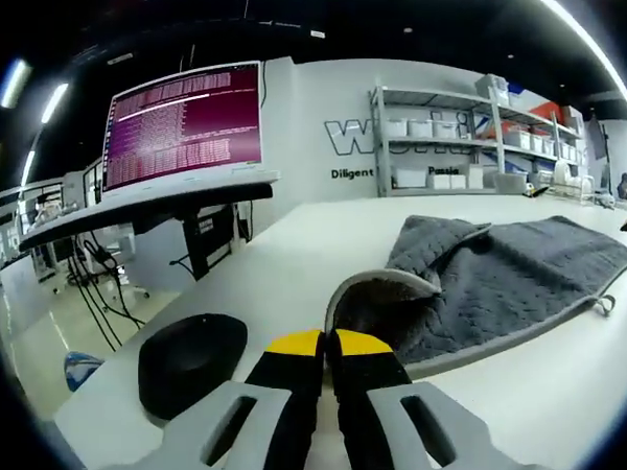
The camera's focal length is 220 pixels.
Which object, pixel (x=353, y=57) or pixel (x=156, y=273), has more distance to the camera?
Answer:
pixel (x=353, y=57)
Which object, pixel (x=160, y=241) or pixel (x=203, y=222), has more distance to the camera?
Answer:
pixel (x=203, y=222)
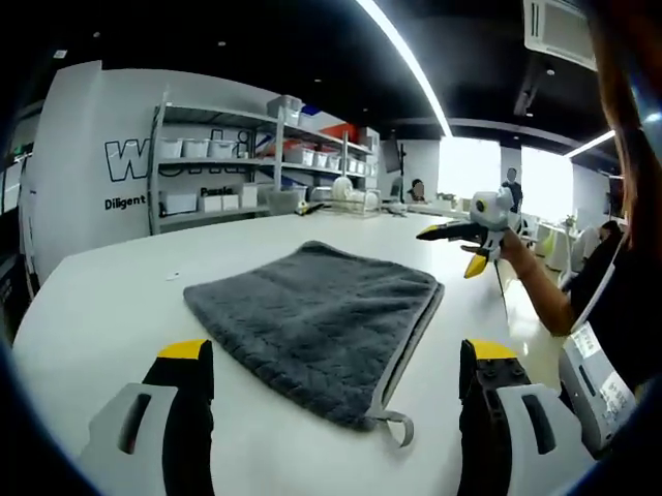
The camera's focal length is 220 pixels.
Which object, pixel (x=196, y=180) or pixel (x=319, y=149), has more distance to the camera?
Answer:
pixel (x=319, y=149)
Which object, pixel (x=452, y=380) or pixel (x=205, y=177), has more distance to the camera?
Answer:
pixel (x=205, y=177)
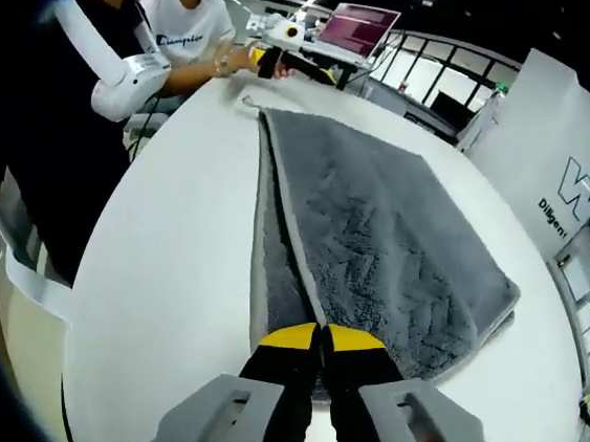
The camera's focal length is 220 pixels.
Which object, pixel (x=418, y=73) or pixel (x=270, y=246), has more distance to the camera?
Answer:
pixel (x=418, y=73)
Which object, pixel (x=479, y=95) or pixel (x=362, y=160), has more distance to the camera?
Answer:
pixel (x=479, y=95)
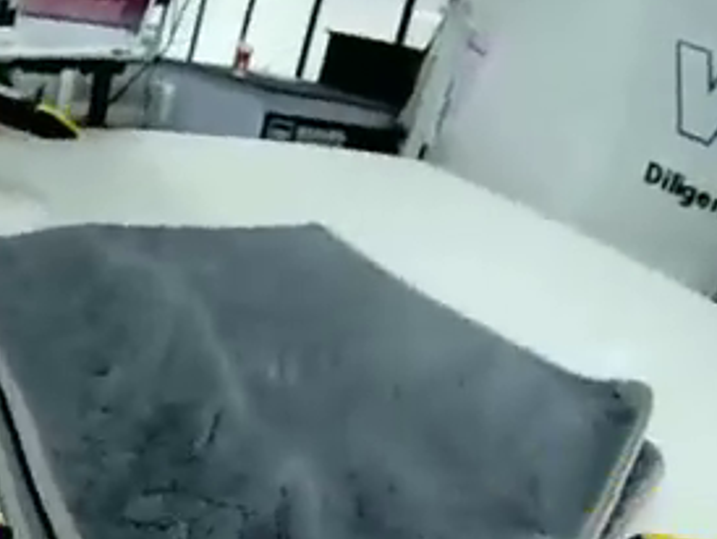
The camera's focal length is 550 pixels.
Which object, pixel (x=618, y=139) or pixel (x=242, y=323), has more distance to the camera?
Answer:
pixel (x=618, y=139)
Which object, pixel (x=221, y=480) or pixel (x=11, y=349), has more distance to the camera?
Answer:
pixel (x=11, y=349)
